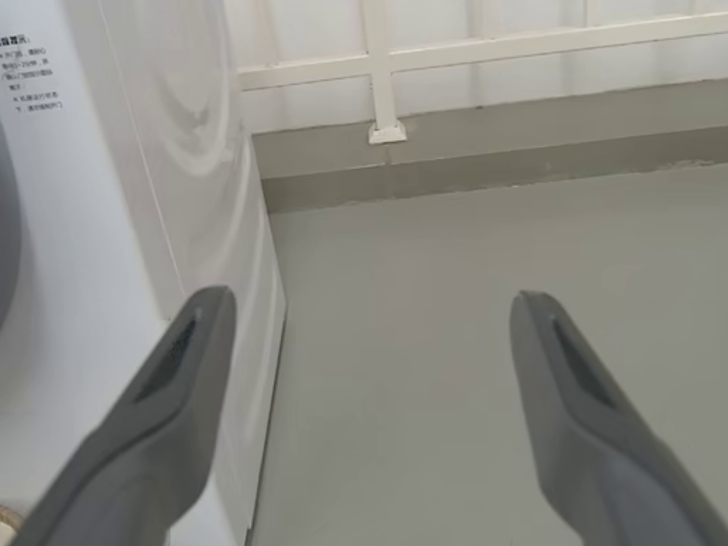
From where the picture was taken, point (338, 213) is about 1215 mm away.
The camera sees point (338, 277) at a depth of 1036 mm.
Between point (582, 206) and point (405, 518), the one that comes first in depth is point (405, 518).
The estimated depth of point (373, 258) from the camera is 1066 mm.
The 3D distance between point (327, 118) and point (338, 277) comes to 409 mm.
